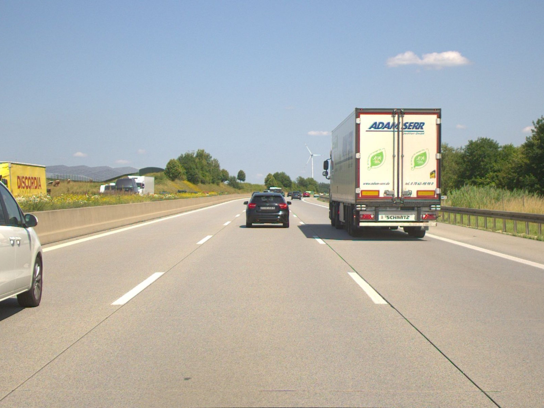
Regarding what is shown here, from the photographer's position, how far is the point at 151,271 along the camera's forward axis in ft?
69.5

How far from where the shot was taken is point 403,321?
13.4 metres

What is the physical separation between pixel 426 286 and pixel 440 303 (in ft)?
9.02

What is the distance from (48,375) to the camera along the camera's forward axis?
945cm

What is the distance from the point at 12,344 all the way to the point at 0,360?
3.46ft

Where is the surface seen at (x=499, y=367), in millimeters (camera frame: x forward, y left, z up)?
(9955, -1946, -1389)

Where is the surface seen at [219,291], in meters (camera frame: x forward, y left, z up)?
(17.10, 0.77, -1.27)

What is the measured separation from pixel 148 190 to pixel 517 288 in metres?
45.7

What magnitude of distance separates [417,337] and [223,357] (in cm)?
245

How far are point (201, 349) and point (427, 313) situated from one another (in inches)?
167

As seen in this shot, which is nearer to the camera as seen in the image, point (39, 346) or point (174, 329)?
point (39, 346)

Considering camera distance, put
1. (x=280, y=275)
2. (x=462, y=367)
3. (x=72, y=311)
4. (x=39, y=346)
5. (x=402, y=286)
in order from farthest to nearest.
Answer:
1. (x=280, y=275)
2. (x=402, y=286)
3. (x=72, y=311)
4. (x=39, y=346)
5. (x=462, y=367)

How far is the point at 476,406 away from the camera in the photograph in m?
8.16

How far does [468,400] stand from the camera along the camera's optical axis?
833cm

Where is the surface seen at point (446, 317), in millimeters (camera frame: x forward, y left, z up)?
(13774, -2071, -1338)

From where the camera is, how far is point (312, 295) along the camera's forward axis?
16544 mm

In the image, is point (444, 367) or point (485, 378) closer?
point (485, 378)

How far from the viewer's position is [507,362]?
404 inches

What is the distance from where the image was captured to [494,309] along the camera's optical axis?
14757mm

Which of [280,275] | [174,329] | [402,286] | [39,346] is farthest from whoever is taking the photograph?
[280,275]

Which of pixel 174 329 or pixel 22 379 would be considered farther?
pixel 174 329

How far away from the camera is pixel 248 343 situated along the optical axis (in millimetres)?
11275

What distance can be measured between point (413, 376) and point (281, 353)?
170cm
